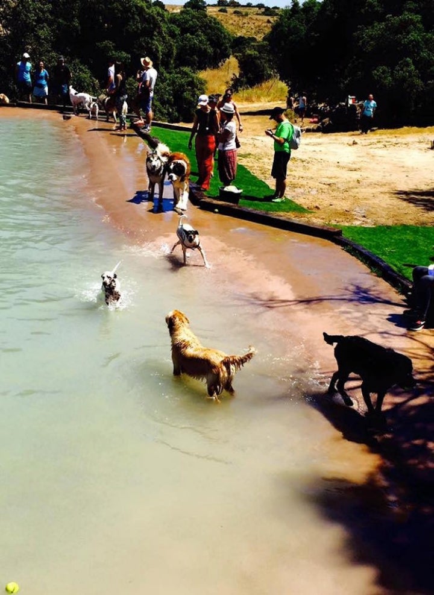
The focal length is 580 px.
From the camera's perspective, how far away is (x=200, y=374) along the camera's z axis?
6.25 metres

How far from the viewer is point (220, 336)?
7652mm

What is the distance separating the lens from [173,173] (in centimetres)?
1163

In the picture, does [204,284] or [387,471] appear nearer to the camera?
[387,471]

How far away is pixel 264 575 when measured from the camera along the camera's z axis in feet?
14.1

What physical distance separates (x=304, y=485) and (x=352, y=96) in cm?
2886

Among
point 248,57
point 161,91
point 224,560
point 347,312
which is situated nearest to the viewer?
point 224,560

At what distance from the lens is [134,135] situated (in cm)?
2028

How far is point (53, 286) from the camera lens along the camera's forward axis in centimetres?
905

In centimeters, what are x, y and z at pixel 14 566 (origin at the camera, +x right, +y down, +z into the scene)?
(-152, 202, 434)

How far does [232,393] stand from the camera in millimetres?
6395

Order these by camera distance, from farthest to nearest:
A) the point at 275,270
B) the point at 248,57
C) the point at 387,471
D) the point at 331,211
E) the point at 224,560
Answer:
the point at 248,57 > the point at 331,211 > the point at 275,270 > the point at 387,471 > the point at 224,560

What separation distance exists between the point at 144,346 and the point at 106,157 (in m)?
11.1

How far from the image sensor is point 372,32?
3138 cm

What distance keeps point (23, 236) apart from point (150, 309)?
13.4 feet

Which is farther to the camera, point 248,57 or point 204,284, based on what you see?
point 248,57

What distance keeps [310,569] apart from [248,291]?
517 cm

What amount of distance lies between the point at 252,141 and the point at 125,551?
21.5 metres

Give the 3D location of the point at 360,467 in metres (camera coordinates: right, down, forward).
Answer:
(1.34, 1.59, 5.41)

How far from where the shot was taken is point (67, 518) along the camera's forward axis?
4.80m

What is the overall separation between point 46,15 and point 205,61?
68.6ft

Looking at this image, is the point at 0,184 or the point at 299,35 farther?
the point at 299,35

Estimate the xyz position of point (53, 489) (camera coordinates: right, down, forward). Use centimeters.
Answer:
(-144, 169, 510)
